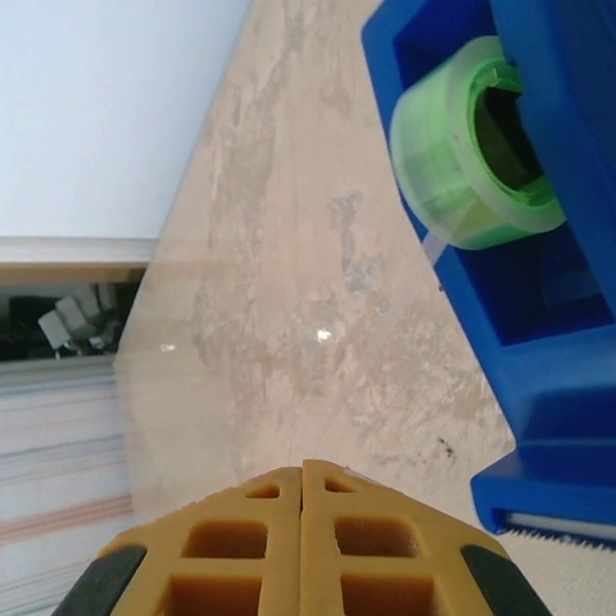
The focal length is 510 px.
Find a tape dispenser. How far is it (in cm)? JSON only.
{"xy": [588, 321], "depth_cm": 11.2}
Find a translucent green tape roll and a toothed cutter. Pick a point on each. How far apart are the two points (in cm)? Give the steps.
Translucent green tape roll: pixel (472, 154), depth: about 10.4 cm
Toothed cutter: pixel (569, 529), depth: about 10.0 cm
Gap across the image: about 7.8 cm
Depth gap = 10.4 - 10.0 = 0.4 cm
Straight-line distance = sqrt(gap across the image^2 + depth gap^2) = sqrt(7.8^2 + 0.4^2) = 7.8 cm
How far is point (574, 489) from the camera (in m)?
0.099
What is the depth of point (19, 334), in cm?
345.5
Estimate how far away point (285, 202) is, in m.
0.334
